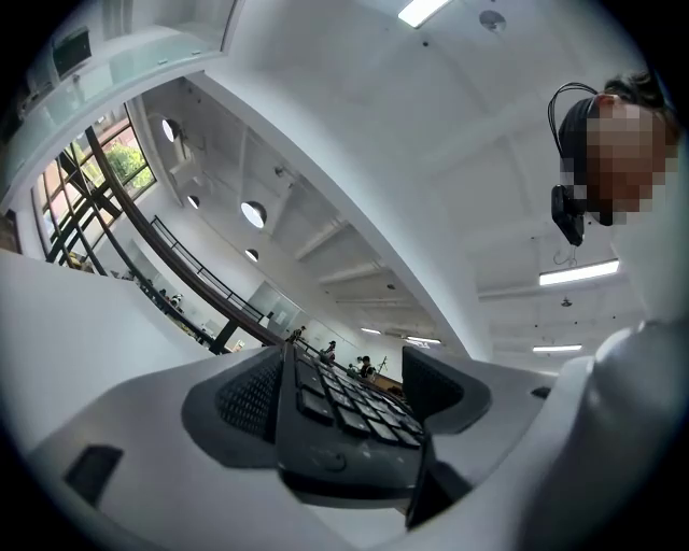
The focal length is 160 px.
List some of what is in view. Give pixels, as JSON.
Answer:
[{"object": "keyboard", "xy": [338, 419]}]

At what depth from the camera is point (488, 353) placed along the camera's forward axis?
2.826m

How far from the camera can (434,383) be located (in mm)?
66
